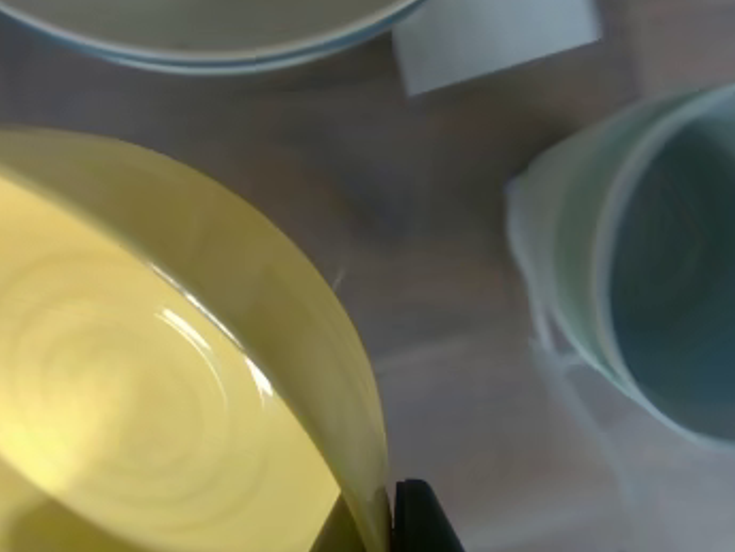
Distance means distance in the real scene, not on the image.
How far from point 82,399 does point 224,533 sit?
0.036m

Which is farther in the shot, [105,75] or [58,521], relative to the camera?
[105,75]

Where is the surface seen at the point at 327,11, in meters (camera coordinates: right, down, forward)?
(-0.010, -0.070, 0.184)

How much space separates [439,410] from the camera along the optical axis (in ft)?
0.901

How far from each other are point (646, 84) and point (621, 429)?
137mm

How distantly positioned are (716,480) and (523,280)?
0.123 m

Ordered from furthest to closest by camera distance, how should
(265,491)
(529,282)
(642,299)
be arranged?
(529,282), (642,299), (265,491)

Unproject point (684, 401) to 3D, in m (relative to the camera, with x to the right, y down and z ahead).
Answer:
(0.072, 0.029, 0.154)

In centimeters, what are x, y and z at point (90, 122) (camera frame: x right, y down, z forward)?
(-9.9, -5.5, 25.0)

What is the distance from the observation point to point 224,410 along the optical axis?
0.407 feet

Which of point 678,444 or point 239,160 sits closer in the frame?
point 239,160

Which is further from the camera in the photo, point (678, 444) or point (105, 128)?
point (678, 444)

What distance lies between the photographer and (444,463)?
0.279 m

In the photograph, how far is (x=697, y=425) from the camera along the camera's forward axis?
14.5 cm

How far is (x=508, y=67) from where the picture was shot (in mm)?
249

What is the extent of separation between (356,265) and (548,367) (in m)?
0.087

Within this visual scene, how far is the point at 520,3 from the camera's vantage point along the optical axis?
243 mm

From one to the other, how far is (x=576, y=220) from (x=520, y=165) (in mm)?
112

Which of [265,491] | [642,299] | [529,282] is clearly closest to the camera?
[265,491]

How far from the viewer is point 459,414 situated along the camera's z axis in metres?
0.275

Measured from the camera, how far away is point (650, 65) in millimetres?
255

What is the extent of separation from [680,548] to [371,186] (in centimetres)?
20.3

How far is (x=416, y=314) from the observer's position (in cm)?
26.8
